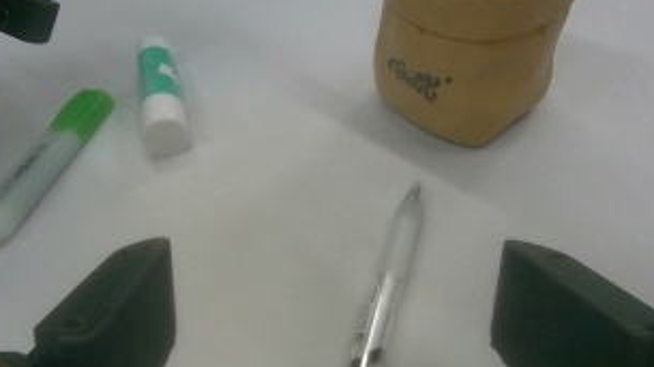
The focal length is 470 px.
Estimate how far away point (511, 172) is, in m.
0.215
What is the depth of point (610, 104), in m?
0.229
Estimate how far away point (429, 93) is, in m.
0.215
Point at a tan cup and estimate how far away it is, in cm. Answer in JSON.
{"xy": [472, 52], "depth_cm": 18.8}
